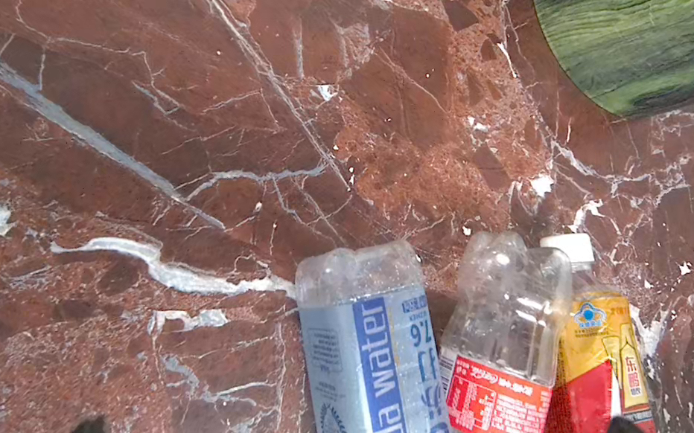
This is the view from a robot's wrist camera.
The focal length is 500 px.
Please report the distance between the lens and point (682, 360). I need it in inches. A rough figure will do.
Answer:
Roughly 16 inches from the viewpoint.
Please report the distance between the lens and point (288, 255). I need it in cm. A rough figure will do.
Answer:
Its depth is about 28 centimeters.
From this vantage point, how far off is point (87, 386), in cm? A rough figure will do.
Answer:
23 centimeters or so.
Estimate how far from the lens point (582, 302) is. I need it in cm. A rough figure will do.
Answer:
Maybe 30 centimeters.
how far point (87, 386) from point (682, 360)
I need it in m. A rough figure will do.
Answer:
I get 0.41 meters.
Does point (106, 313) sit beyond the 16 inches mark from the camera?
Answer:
No
